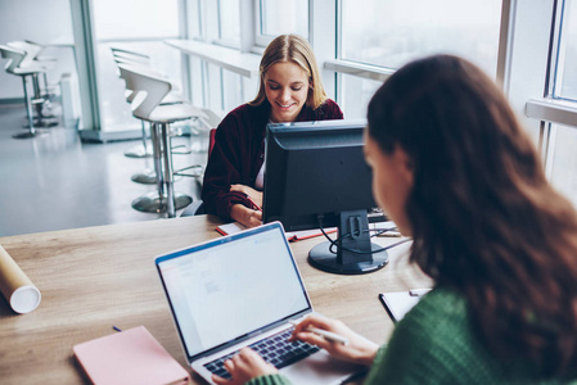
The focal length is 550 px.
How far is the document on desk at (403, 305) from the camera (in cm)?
126.7
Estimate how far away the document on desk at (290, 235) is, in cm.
169.1
